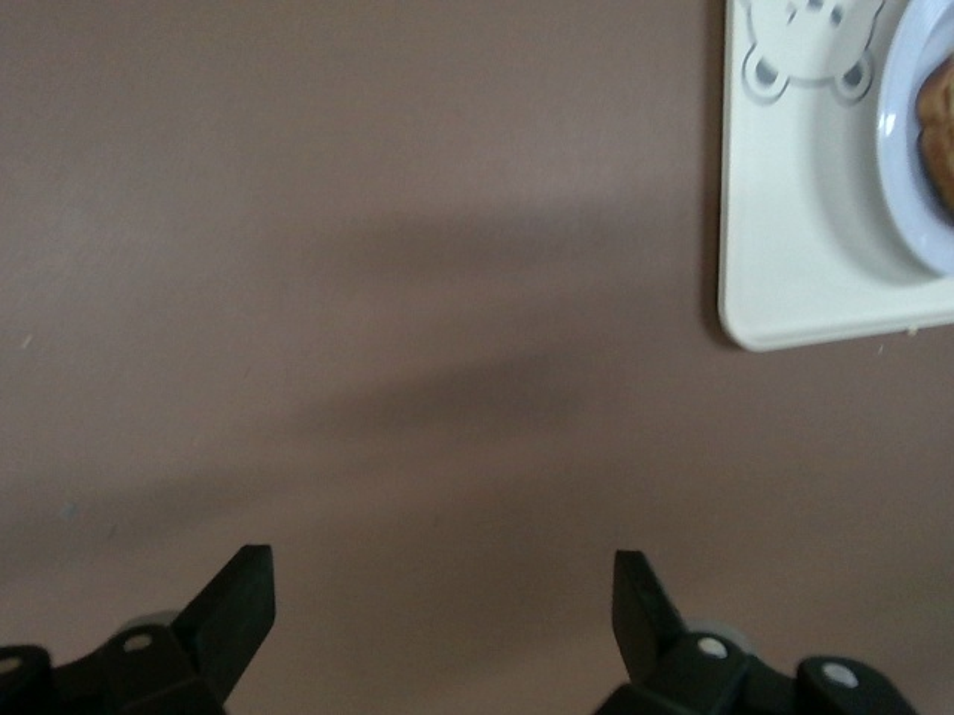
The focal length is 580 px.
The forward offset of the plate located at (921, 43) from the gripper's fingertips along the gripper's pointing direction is 8.3 inches.
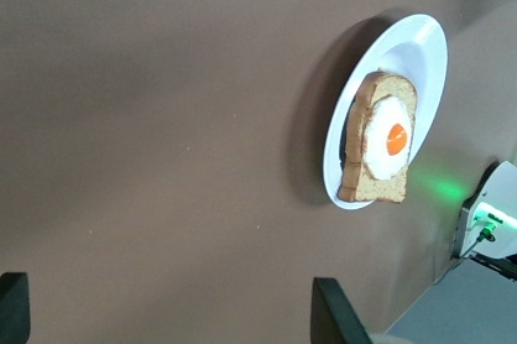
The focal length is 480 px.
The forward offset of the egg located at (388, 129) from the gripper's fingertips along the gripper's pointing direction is 13.4 inches.
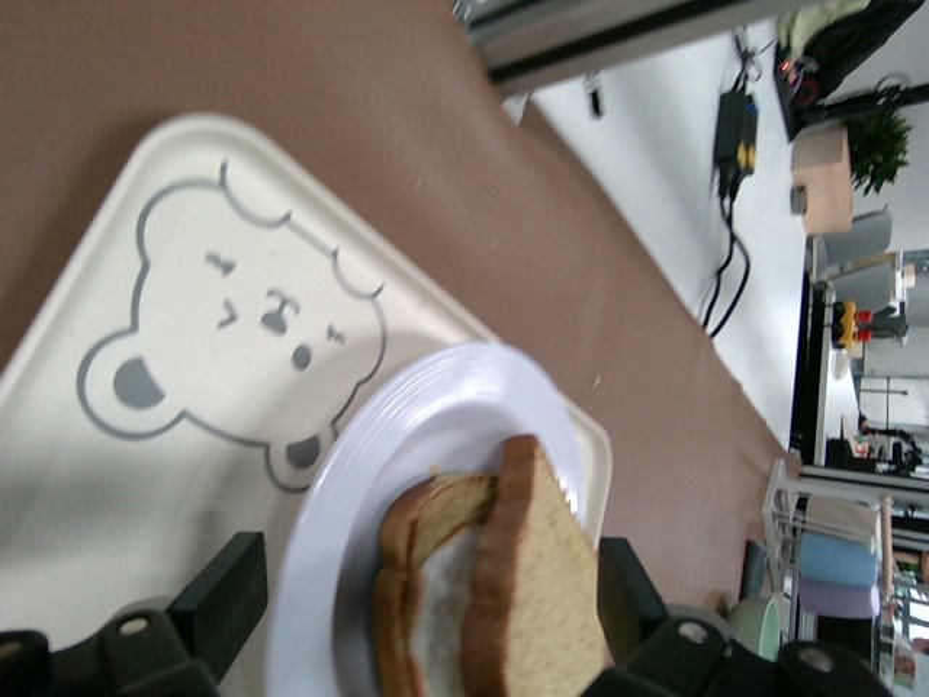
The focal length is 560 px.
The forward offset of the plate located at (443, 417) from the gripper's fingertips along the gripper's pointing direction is 4.1 inches.
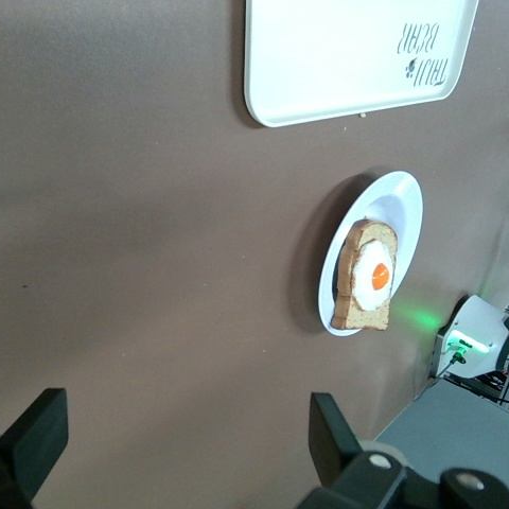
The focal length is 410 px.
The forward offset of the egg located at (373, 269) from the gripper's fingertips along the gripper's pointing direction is 13.6 inches.
